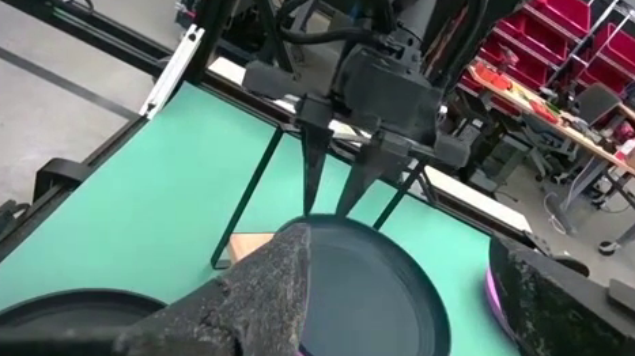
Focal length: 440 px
[request] Which of these two is further from the camera: the spot at (321, 329), the spot at (276, 267)?
[reply] spot at (321, 329)
[request] Tell me whether the spot at (499, 185) is closer to the camera than the spot at (117, 222). Yes or no?
[reply] no
[request] Which one is deeper in the image, the spot at (261, 326) or the spot at (604, 141)?
[reply] spot at (604, 141)
[request] At what distance from the camera does the spot at (211, 165) appear? Report lengths in cm.
[reply] 57.5
[request] Tell me the distance between the spot at (261, 326) and the spot at (117, 222). Report lengths in cm.
[reply] 41.9
[request] Roughly how far is the spot at (321, 329) from the spot at (604, 141) in the actual scene? Report lengths in cm.
[reply] 347.1
